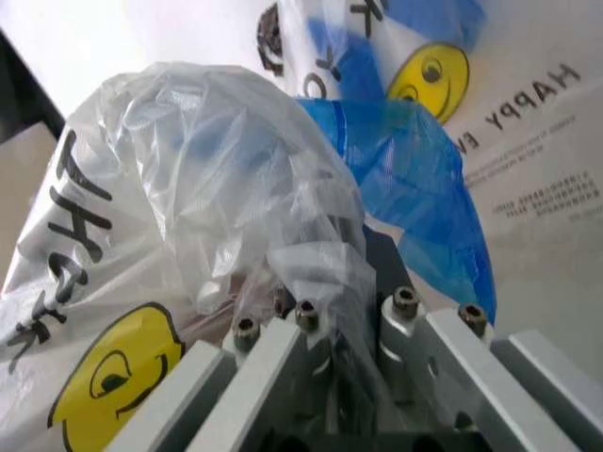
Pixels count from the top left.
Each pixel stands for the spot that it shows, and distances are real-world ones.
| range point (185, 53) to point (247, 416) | 517 millimeters. |
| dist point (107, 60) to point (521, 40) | 700 millimeters. |
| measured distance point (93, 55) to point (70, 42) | 99 millimeters. |
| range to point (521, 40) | 219 millimeters. |
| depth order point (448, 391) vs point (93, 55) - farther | Point (93, 55). |
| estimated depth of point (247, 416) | 60 millimeters. |
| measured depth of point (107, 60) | 621 millimeters. |
